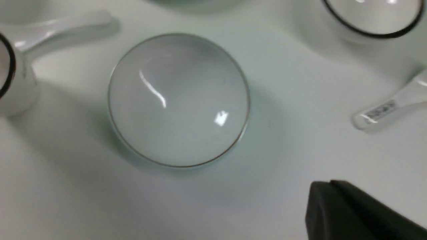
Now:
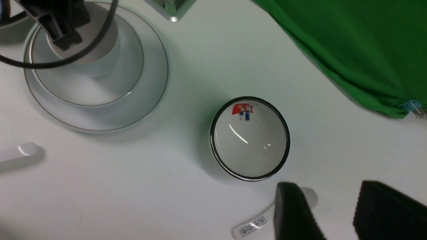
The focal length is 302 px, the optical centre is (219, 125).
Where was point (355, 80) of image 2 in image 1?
out of view
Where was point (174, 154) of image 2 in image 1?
[272, 28]
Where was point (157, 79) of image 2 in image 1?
out of view
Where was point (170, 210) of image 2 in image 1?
[270, 93]
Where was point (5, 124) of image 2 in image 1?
out of view
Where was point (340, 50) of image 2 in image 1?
out of view
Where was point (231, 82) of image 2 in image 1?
out of view
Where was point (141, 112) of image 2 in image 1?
out of view
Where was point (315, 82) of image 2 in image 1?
out of view
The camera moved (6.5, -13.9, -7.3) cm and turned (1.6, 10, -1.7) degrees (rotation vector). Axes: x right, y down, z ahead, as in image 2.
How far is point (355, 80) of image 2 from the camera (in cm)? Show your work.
Match in image 1: out of view, so can't triangulate
Estimated depth ≈ 51.0 cm
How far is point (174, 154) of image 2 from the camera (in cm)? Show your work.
Match in image 1: (272, 28)
Lens distortion: small
With the camera's turn undone = (272, 28) rotated by (-1.6, -10, 1.7) degrees = (221, 39)
Shift in y = 39 - 154 = -115 px
Pixels from centre = 39 - 125 = -86 px
Depth = (focal length · move down - pixels from centre · move ahead) / shift = (302 · (-13.9) - (-86) · (-7.3)) / (-115) = (-4197.8 - 627.8) / (-115) = -4825.6 / (-115) = 42.0 cm
